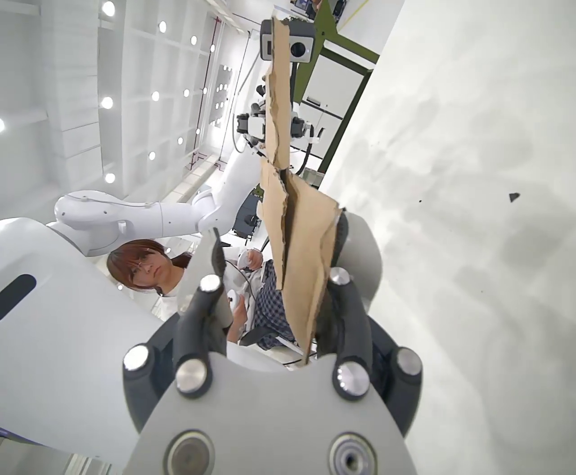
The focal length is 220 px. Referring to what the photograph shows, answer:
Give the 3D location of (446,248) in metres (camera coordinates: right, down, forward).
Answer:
(0.162, 0.019, 0.200)

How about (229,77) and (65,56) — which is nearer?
(65,56)

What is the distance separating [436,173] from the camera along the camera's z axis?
9.36 inches

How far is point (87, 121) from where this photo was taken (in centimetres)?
369.5

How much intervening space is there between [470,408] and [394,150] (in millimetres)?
324

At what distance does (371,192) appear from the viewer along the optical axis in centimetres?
36.6

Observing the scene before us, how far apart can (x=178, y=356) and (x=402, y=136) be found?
385 mm

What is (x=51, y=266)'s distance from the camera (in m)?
0.28

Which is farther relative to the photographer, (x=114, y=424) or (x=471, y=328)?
(x=114, y=424)

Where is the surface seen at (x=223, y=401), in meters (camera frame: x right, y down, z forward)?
(-0.014, 0.044, 0.052)

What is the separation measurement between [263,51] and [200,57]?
294.29 inches

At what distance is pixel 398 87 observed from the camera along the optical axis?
0.37 meters

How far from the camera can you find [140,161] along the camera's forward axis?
16.322 feet

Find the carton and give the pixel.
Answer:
[296,234]

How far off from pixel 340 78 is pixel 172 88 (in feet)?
19.03

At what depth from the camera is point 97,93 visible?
12.268 ft

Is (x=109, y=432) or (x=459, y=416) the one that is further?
(x=109, y=432)

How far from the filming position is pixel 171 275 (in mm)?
822
